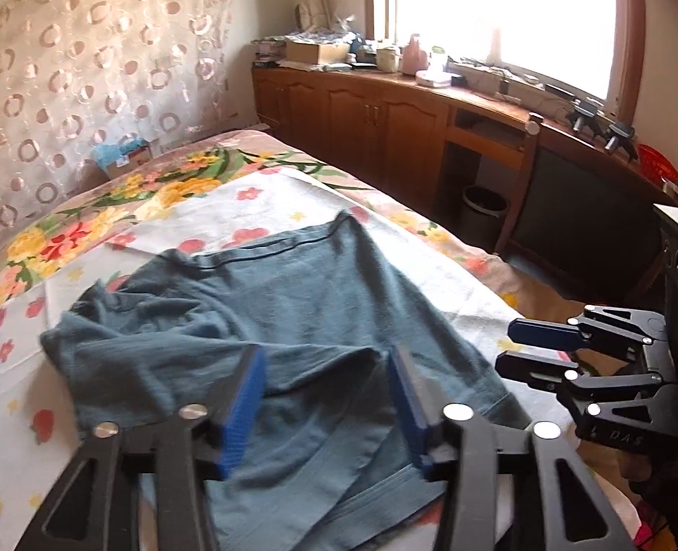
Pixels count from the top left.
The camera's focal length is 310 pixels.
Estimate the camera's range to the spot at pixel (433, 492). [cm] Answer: 14 centimeters
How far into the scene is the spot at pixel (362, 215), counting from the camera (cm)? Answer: 34 centimeters
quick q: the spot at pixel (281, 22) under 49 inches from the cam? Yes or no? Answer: no
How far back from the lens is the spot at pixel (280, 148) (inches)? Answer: 46 inches
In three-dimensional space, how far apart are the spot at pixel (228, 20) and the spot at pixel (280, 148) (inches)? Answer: 48 inches
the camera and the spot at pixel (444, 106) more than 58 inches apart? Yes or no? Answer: no
